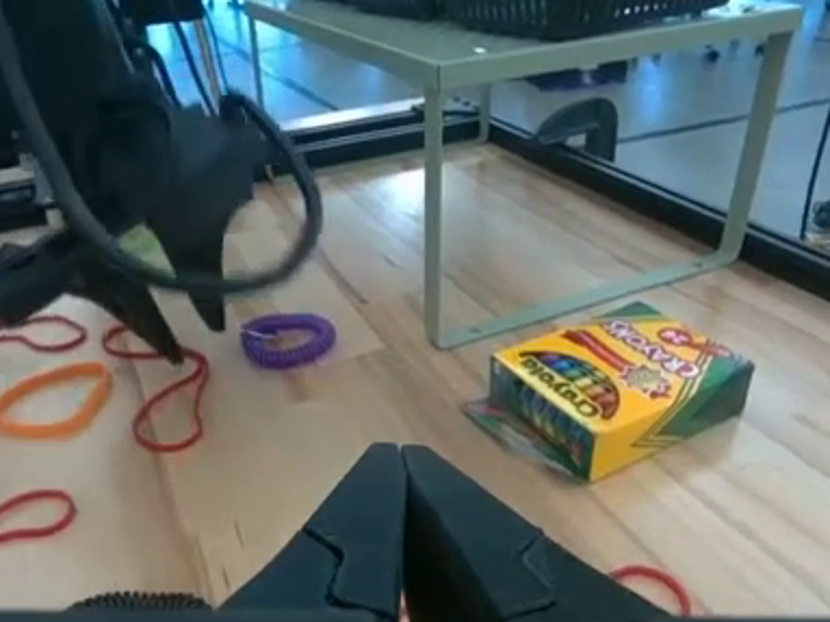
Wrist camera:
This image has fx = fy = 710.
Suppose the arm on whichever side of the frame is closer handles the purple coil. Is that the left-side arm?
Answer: yes
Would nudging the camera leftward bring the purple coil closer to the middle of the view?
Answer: yes
